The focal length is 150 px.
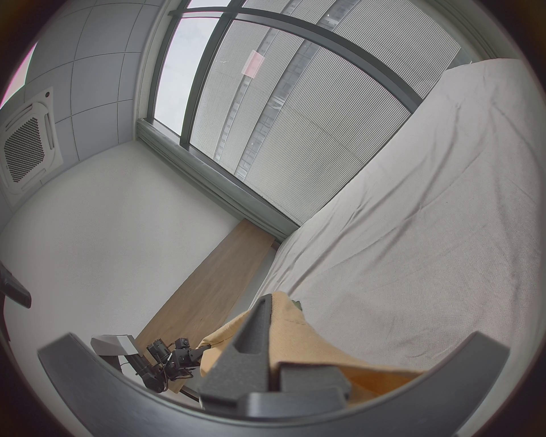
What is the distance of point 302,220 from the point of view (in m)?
1.380

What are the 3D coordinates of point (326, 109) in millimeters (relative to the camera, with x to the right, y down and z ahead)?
(380, -770, 855)

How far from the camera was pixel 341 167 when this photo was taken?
1018mm

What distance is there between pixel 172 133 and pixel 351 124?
1957mm

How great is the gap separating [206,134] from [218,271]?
135.4cm

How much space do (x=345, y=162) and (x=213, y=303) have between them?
1387 millimetres

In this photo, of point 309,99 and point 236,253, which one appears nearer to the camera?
point 309,99

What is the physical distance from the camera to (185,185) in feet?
4.907

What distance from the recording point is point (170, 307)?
0.750 metres

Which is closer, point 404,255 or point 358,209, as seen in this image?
point 404,255

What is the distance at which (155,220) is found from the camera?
1101mm

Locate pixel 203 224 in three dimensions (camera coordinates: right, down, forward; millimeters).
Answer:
(-664, 49, 1332)

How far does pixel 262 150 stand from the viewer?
3.993ft

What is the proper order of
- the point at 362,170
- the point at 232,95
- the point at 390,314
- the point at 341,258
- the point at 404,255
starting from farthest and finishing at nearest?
the point at 232,95 > the point at 362,170 > the point at 341,258 > the point at 404,255 > the point at 390,314

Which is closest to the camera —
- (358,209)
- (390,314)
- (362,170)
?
(390,314)

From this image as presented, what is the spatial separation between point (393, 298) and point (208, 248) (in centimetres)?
127.8

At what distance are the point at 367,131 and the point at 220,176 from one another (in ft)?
4.214

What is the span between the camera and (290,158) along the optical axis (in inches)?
45.37

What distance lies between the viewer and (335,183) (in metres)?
1.098

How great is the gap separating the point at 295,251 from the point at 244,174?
0.910m

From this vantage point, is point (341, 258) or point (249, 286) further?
point (249, 286)

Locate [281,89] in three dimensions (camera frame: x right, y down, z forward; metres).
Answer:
(0.065, -0.972, 0.883)

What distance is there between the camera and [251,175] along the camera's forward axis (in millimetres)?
1399
